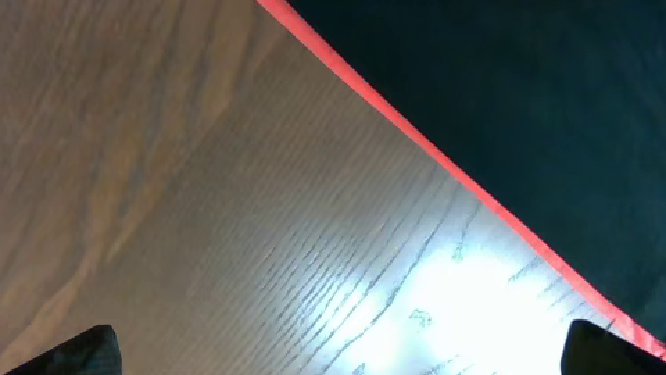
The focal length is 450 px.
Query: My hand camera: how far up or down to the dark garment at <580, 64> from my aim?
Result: Up by 3.2 cm
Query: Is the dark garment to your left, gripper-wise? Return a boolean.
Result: False
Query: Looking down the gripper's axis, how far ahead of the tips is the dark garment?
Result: 19.9 cm
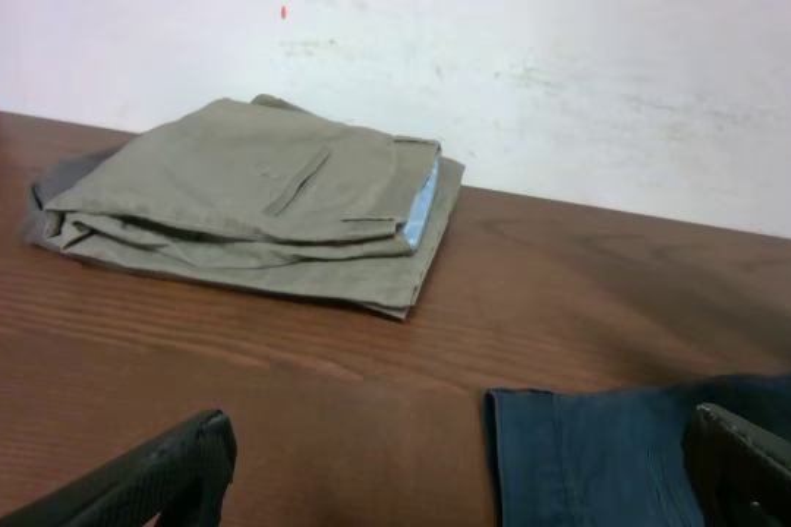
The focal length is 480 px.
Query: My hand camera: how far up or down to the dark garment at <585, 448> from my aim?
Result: Down by 15.7 cm
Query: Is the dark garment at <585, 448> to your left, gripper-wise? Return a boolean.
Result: False
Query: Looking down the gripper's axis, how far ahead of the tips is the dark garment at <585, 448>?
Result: 14.0 cm
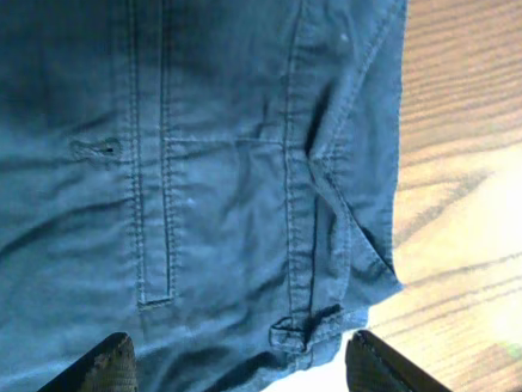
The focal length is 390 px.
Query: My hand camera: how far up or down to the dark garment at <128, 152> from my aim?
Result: Up by 1.9 cm
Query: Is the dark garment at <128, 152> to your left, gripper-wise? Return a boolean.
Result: True
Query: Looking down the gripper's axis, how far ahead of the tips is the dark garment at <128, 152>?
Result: 10.3 cm
